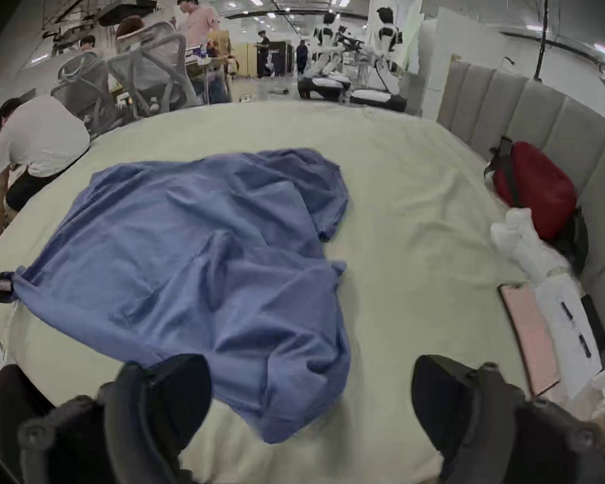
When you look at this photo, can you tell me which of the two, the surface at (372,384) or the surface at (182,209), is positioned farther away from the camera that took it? surface at (182,209)
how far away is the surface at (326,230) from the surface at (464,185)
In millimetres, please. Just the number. 372
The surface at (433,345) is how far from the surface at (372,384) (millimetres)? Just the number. 75
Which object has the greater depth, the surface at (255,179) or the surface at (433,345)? surface at (255,179)
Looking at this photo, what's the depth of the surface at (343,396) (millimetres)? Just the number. 150
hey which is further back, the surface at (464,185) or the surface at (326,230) surface at (464,185)
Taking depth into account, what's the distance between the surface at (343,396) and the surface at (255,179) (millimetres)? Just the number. 289
